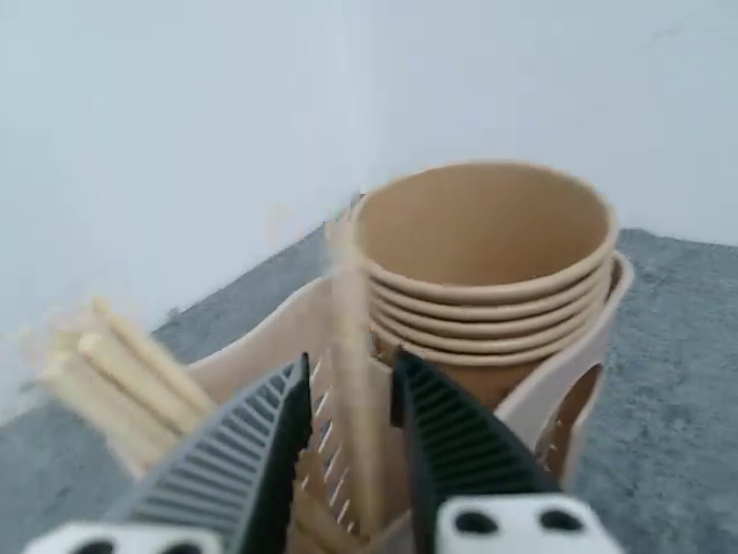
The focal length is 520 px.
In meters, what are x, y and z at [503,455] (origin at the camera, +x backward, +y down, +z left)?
(-0.091, 0.030, -0.024)

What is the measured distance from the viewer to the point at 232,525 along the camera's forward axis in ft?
0.251

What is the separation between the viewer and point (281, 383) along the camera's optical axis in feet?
0.378

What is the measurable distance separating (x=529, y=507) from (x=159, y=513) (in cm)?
5.5

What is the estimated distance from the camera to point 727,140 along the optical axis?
46.8cm

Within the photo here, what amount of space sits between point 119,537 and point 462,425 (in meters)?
0.060

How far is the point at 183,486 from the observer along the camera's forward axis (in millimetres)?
84

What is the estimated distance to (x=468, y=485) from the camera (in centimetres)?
8.4

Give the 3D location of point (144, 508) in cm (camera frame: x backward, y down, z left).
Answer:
(-7.9, 3.4, 3.3)

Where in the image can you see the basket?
(575, 369)

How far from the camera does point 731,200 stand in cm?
49.8

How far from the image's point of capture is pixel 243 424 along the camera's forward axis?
0.100 m

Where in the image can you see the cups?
(484, 244)

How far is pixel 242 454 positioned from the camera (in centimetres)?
9.2
